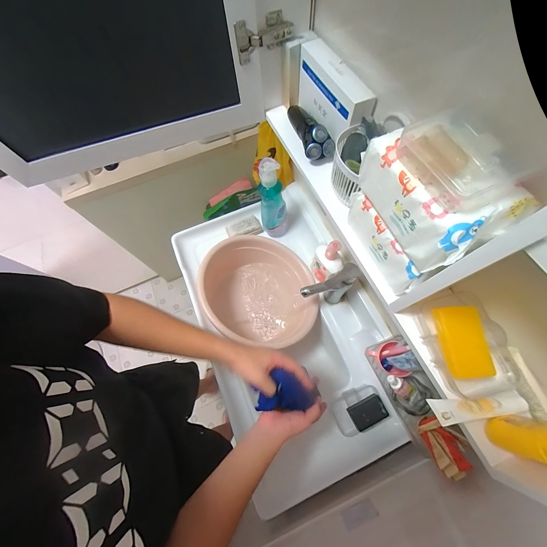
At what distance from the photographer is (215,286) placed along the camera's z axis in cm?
78.4

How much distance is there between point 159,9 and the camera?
9.13 inches

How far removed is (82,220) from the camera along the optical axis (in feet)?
6.784

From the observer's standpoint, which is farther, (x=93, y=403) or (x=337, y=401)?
(x=337, y=401)

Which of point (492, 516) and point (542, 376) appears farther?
point (492, 516)

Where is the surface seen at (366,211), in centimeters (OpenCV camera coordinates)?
(14.0, -9.3, 36.1)

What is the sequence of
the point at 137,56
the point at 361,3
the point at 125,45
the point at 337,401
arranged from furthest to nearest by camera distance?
the point at 337,401 > the point at 361,3 > the point at 137,56 > the point at 125,45

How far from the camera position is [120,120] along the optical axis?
0.458 meters

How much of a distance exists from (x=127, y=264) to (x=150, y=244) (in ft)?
4.223

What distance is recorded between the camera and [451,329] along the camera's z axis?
0.327 metres

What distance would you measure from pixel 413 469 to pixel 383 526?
0.159 m

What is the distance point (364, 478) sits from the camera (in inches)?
22.78

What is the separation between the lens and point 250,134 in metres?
0.973

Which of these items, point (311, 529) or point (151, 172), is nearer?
point (311, 529)

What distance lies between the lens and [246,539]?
52.8 centimetres

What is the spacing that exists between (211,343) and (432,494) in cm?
48.2

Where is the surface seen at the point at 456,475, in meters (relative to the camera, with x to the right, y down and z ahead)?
(0.320, 0.354, 0.419)

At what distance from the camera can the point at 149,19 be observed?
240 millimetres

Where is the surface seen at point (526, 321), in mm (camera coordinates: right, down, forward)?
(326, 62, 309)

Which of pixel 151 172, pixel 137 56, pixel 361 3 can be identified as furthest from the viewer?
pixel 151 172

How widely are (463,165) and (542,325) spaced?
0.783ft

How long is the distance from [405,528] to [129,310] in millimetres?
575

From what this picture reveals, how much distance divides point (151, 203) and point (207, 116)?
2.109 ft
